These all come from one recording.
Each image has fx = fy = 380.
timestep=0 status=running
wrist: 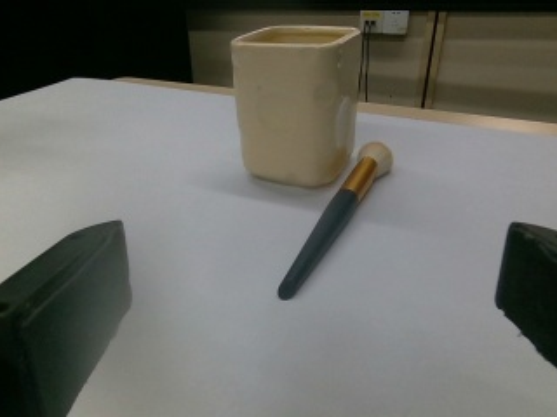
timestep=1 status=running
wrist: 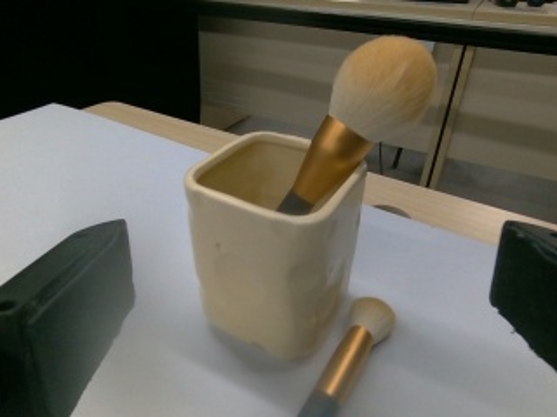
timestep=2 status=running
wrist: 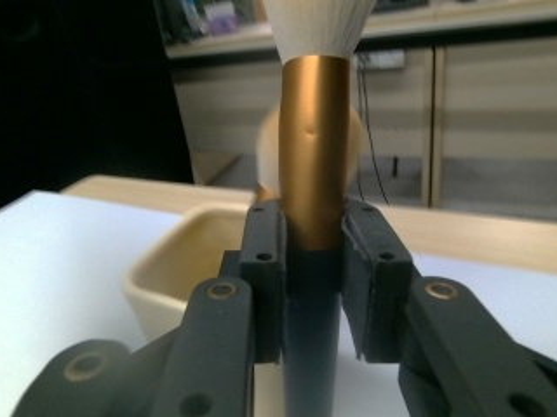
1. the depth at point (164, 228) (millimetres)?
Approximately 436 millimeters.
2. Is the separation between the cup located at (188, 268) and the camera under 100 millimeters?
Nope.
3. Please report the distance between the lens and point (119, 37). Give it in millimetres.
About 1298 millimeters from the camera.
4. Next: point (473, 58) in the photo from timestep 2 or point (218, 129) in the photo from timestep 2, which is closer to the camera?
Point (473, 58) in the photo from timestep 2, by the look of it.
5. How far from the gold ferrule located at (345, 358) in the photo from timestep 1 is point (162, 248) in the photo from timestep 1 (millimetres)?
Around 175 millimeters.
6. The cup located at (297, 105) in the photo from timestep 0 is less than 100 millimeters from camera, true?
Nope.
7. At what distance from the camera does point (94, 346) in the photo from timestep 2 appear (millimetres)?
Looks like 60 millimeters.
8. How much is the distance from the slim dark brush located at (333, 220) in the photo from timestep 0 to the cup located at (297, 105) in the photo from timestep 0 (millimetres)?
Straight line: 83 millimeters.
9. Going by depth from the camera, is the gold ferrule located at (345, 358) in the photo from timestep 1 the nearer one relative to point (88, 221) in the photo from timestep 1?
Yep.
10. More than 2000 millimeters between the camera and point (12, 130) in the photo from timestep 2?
Nope.
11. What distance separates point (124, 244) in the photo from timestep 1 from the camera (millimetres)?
81 millimeters, roughly.
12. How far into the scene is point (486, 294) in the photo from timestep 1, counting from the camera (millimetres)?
276 millimeters.
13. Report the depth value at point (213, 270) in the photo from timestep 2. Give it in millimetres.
244 millimeters from the camera.
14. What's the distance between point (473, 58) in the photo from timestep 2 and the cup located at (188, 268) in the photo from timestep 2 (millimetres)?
I get 1270 millimeters.
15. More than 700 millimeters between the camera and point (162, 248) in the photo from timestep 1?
Nope.
